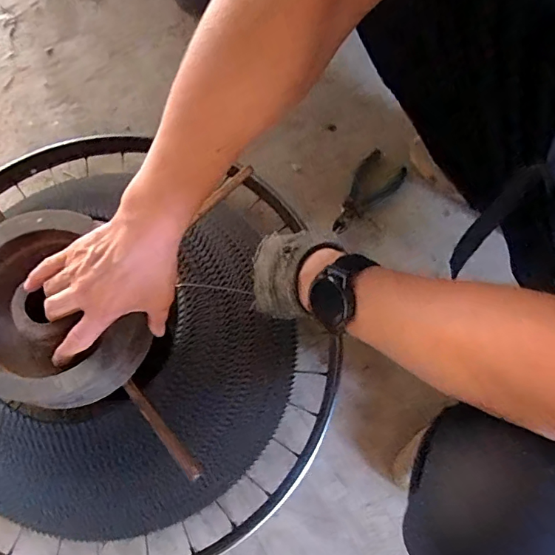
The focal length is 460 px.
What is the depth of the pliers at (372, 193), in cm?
73.0
